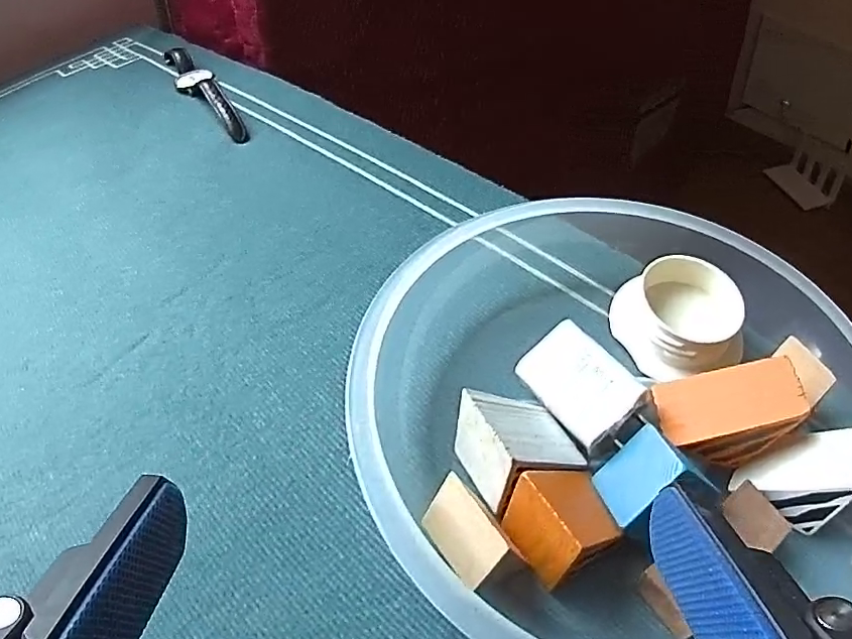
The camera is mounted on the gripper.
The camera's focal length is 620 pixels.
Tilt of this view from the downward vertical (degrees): 44
